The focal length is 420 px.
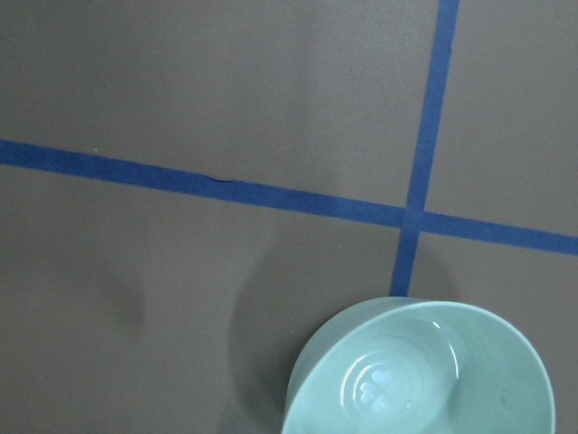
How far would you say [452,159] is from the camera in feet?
0.678

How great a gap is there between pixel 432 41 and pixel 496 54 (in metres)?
0.034

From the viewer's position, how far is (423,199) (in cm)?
20.7

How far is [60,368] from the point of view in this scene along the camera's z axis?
0.188 m

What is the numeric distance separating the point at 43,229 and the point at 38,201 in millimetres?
12

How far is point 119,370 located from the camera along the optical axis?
7.59 inches

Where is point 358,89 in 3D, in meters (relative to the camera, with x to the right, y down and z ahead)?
(0.033, -0.060, 0.195)

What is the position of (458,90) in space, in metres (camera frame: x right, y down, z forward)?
(0.082, -0.062, 0.203)

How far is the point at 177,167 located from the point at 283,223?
0.178ft

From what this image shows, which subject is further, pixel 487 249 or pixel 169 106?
pixel 487 249

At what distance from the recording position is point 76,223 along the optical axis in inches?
7.20

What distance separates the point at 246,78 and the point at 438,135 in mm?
96

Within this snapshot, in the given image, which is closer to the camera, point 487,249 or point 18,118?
point 18,118

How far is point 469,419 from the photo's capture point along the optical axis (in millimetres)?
209

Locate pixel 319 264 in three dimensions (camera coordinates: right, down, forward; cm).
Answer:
(1.5, 2.2, 20.2)

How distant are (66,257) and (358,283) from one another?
134mm

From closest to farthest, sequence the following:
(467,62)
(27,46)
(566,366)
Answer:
(27,46) → (467,62) → (566,366)

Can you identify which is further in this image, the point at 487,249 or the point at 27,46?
the point at 487,249

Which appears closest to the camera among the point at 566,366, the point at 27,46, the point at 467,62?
the point at 27,46

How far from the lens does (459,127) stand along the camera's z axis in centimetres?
20.5

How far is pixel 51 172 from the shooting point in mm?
179

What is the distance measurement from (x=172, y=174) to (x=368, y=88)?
3.88 inches

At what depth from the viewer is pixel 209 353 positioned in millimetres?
199
